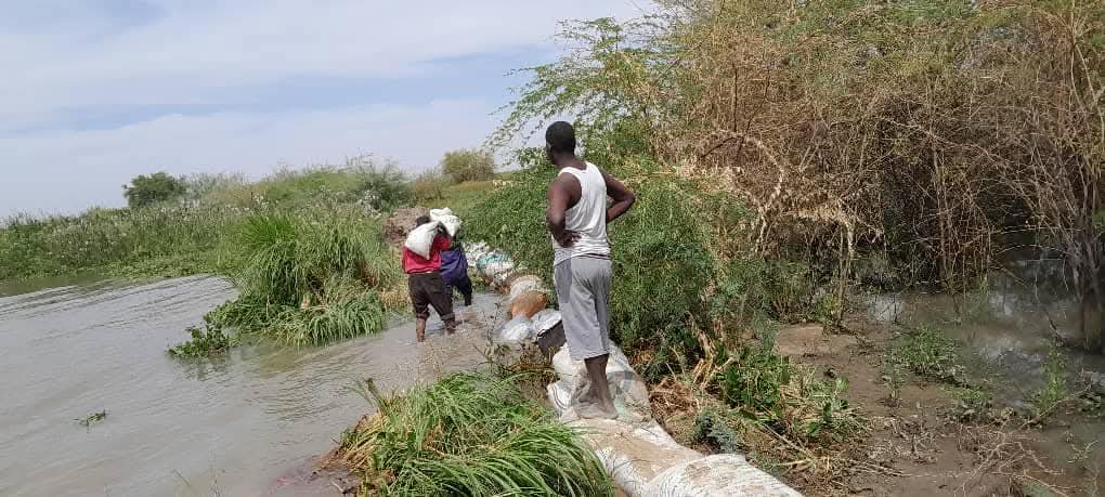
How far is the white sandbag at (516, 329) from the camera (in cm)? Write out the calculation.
Edge pixels: (498, 332), (534, 332)
Real size ≈ 32.5 cm
Size in pixels = 534 − 498 = 36 px
Focal length ≈ 740 px
Depth = focal length × real size ÷ size in pixels = 740 × 32.5 ÷ 36 = 668.1 cm
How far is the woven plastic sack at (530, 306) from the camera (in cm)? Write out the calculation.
Edge pixels: (509, 312), (547, 297)
Real size ≈ 41.2 cm
Size in pixels = √((547 − 509)² + (312 − 297)²) = 41 px
Depth = focal length × real size ÷ size in pixels = 740 × 41.2 ÷ 41 = 743.6 cm
